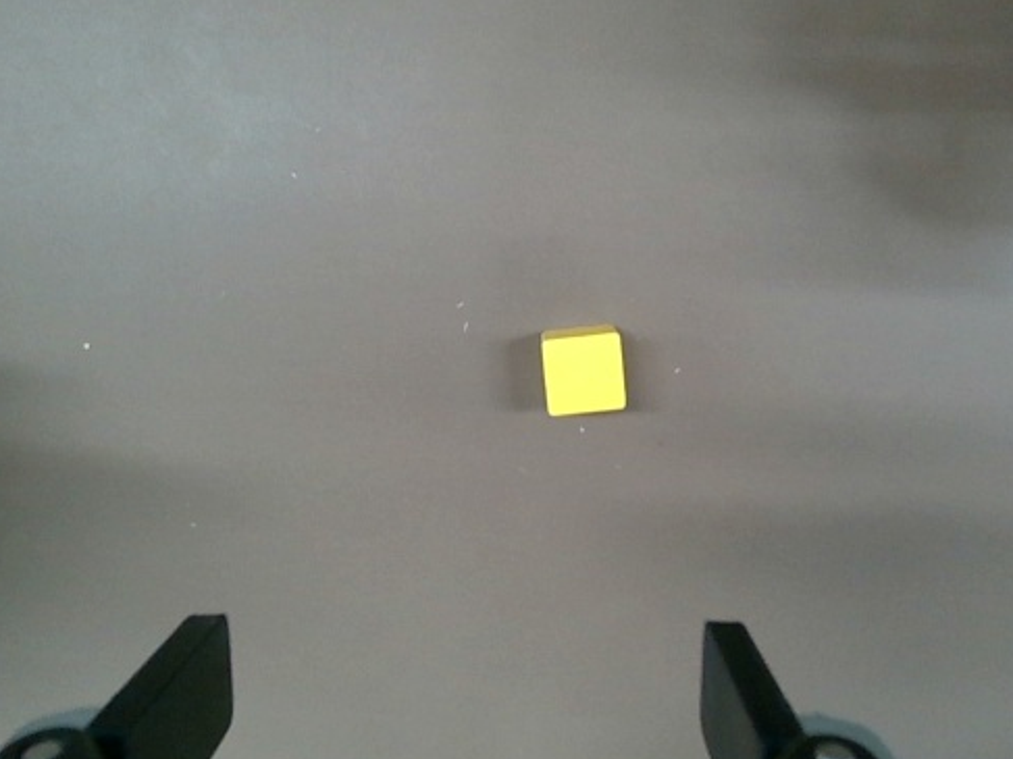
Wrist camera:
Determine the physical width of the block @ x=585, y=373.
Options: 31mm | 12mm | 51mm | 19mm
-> 51mm
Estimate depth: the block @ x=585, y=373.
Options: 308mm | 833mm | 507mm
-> 507mm
